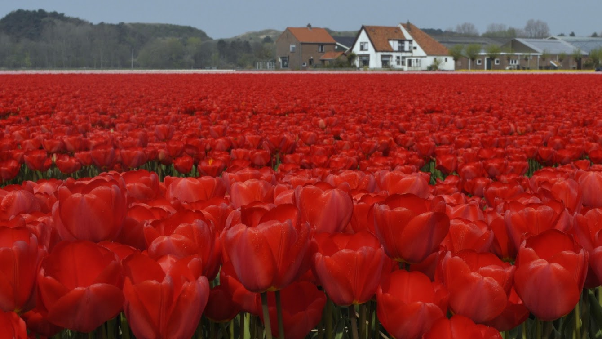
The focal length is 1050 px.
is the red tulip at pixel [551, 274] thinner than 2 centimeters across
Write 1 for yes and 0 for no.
0
